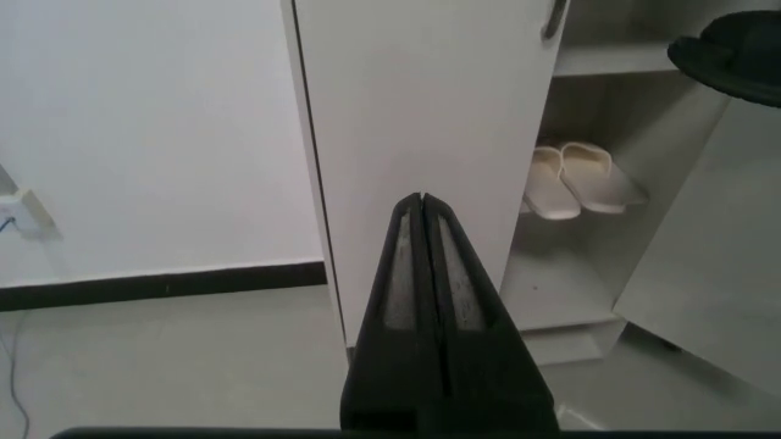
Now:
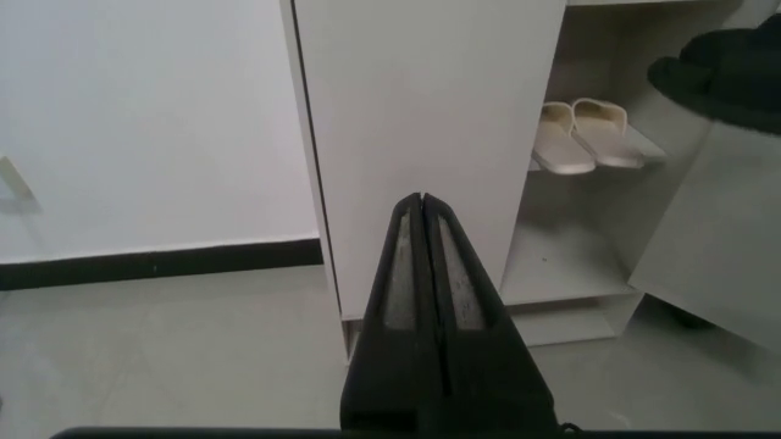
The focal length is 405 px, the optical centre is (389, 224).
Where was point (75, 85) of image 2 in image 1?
[98, 126]
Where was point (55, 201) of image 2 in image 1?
[76, 229]
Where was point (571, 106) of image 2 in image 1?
[560, 151]
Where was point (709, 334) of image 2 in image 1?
[689, 357]
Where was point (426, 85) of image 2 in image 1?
[425, 152]
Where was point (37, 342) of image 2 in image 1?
[58, 360]
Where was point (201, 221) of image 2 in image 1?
[212, 246]
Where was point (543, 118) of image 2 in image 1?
[535, 156]
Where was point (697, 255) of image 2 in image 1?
[674, 291]
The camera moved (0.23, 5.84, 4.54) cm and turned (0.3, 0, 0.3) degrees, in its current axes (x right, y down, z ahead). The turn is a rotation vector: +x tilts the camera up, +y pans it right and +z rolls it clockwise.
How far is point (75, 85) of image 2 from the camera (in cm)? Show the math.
Match in image 1: (98, 126)
Lens distortion: small
With the camera's turn undone = (98, 126) rotated by (-0.3, 0, -0.3) degrees = (98, 130)
Disparity in y = 130 − 85 = 45 px
Pixels from centre = 130 − 224 = -94 px
Depth = (focal length × move down − pixels from centre × move ahead) / disparity = (405 × 5.84 − (-94) × 4.54) / 45 = (2365.2 − (-426.76)) / 45 = 2791.96 / 45 = 62.0 cm
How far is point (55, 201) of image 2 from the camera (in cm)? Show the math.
Match in image 1: (76, 229)
Lens distortion: small
With the camera's turn undone = (76, 229) rotated by (-0.3, 0, -0.3) degrees = (76, 233)
Disparity in y = 233 − 201 = 32 px
Pixels from centre = 233 − 224 = 9 px
Depth = (focal length × move down − pixels from centre × move ahead) / disparity = (405 × 5.84 − 9 × 4.54) / 32 = (2365.2 − 40.86) / 32 = 2324.34 / 32 = 72.6 cm
